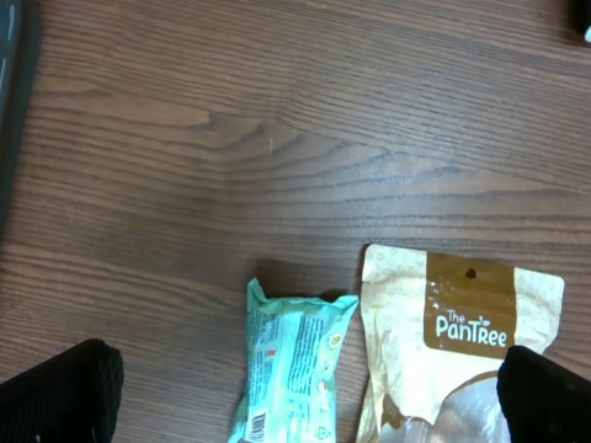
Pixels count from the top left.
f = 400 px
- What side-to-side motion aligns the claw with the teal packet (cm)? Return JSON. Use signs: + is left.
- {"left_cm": 0.7}
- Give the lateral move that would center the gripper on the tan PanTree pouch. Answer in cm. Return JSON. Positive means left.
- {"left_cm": -9.9}
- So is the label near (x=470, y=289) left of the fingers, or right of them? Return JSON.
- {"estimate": "right"}
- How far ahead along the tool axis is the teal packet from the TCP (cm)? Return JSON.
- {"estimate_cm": 13.8}
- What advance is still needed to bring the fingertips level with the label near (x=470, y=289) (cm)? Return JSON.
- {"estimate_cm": 16.1}
